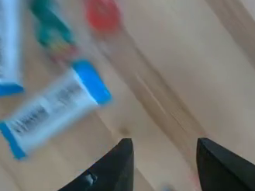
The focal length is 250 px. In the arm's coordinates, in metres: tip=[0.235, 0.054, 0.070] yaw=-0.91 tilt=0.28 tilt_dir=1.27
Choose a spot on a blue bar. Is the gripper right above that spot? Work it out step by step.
Blue bar: pixel (52, 110)
Where the gripper would land: (179, 120)
Error right in the image ~ -0.093 m
Error up in the image ~ 0.007 m
Image right, in the arm's axes = (cos(yaw), sin(yaw)) = (cos(-0.91), sin(-0.91)) = (0.614, -0.790)
Image up, in the arm's axes = (-sin(yaw), cos(yaw)) = (0.790, 0.614)
Move = error right * image right + error up * image up = -0.093 * (0.614, -0.790) + 0.007 * (0.790, 0.614) = (-0.052, 0.078) m
New position = tip + move = (0.235, 0.054) + (-0.052, 0.078) = (0.183, 0.132) m
Length of the move = sqrt((-0.052)**2 + 0.078**2) = 0.094 m
Lined up (within 0.02 m)? 0.094 >= 0.02, so no
